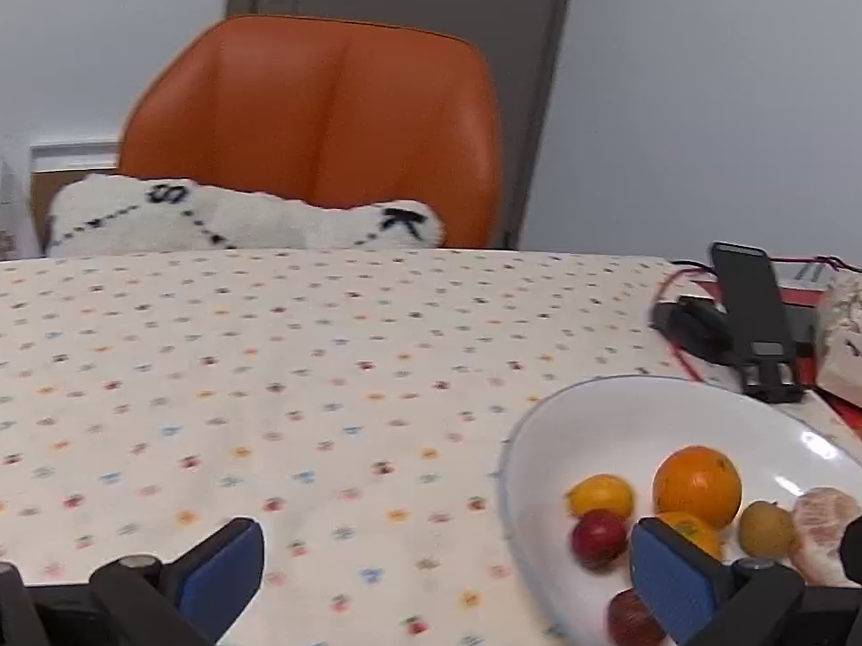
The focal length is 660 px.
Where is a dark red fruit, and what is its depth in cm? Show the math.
Position in the image: (601, 536)
Opposite edges: (578, 561), (617, 517)
Size in pixels = √((617 - 578)² + (561 - 517)²) = 59 px
True size ≈ 2.3 cm
Depth = focal length × true size / size in pixels = 660 × 2.3 / 59 = 25.7 cm
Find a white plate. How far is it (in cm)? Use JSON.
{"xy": [621, 424], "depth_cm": 31.5}
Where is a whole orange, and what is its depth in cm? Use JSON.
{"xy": [695, 480], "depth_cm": 26.8}
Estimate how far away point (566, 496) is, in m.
0.278
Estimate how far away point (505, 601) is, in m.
0.245
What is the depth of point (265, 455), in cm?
29.4
